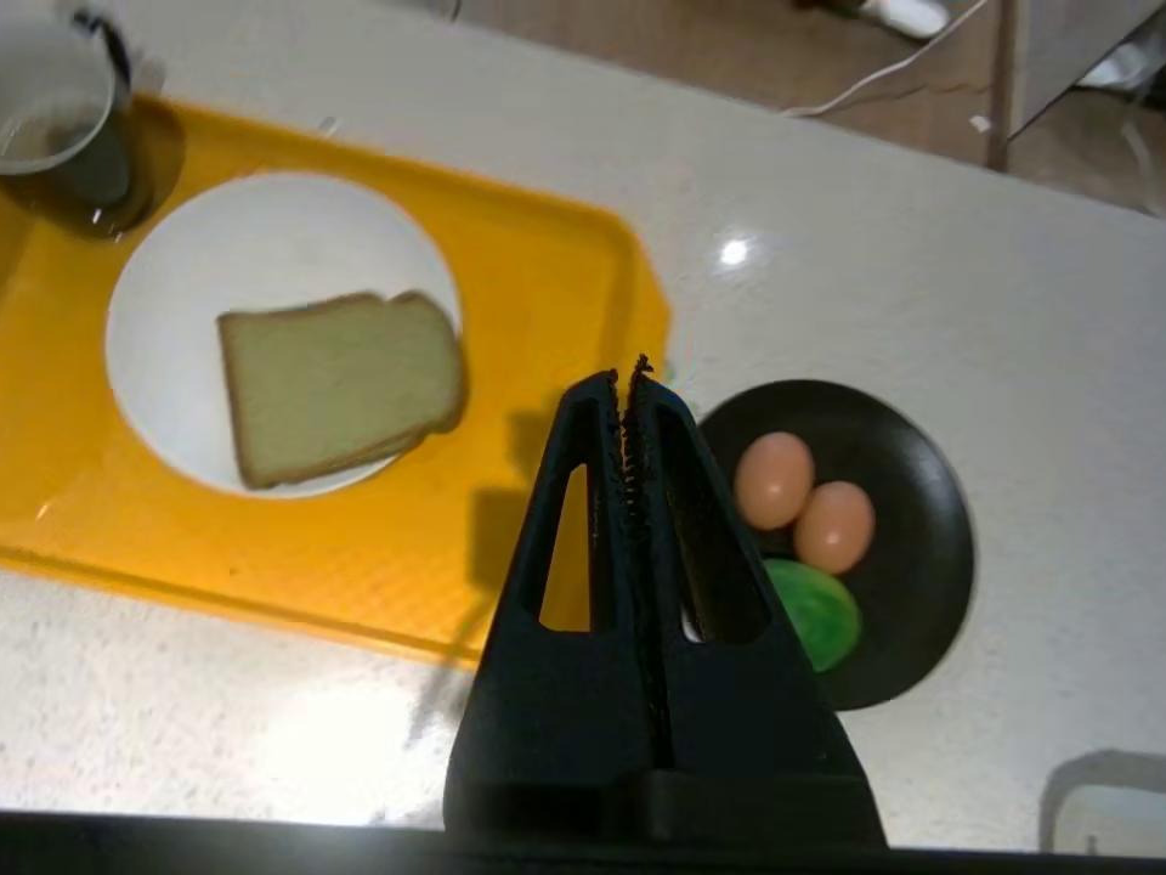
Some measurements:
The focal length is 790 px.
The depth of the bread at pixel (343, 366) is 0.45 m.
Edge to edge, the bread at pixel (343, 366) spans 0.13 m.
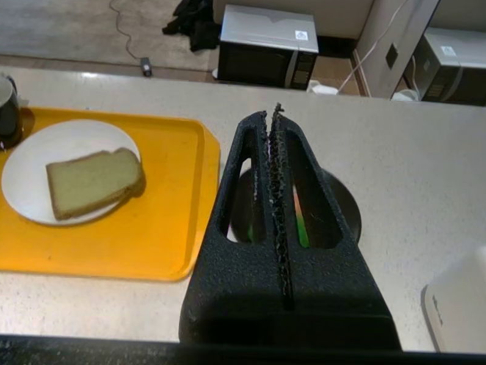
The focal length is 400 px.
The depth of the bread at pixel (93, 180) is 0.58 m.
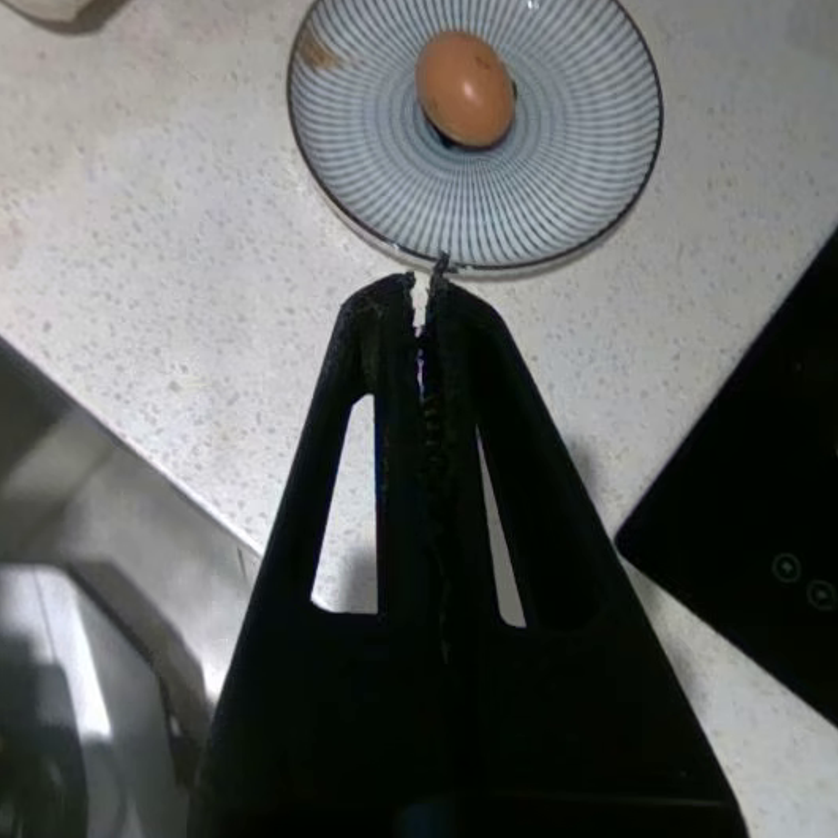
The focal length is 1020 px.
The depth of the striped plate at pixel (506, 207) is 0.50 m.
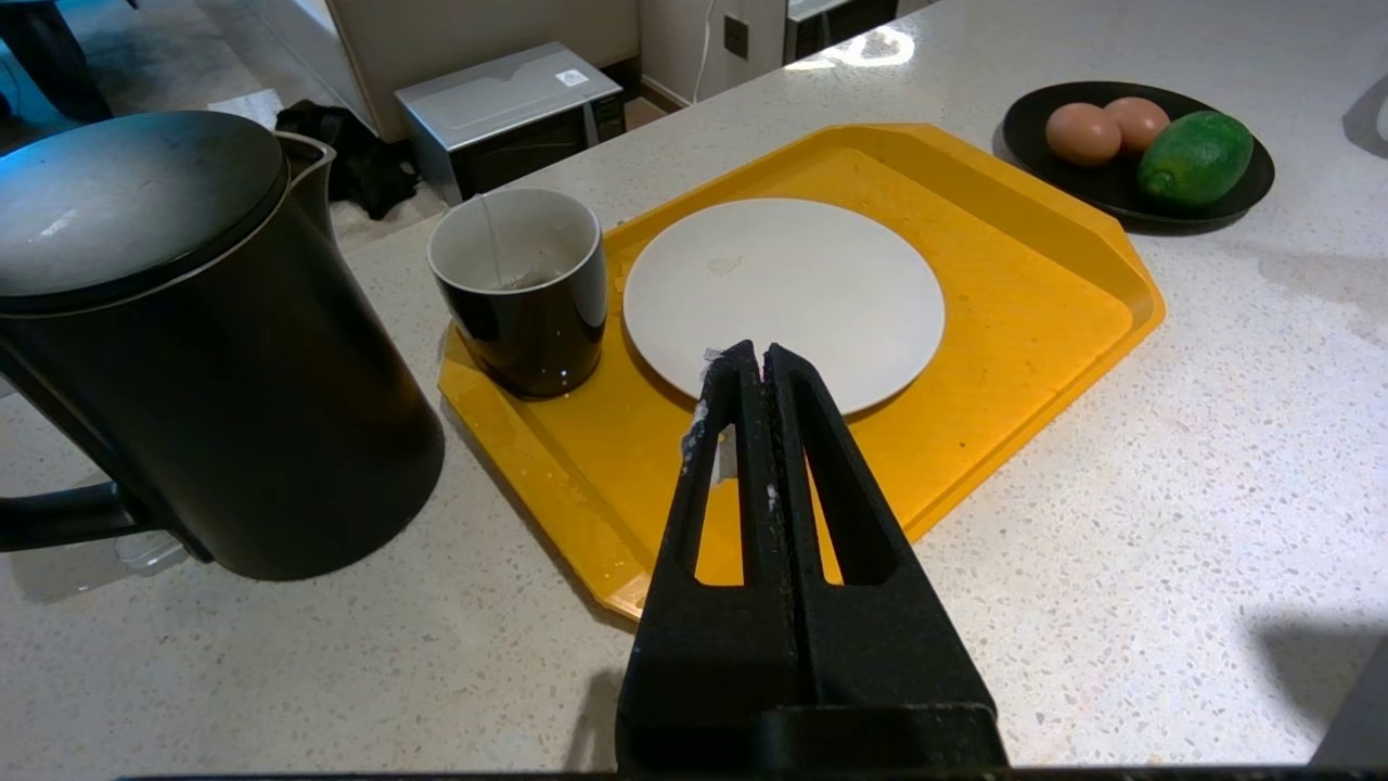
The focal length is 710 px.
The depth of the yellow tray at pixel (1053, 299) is 0.48 m.
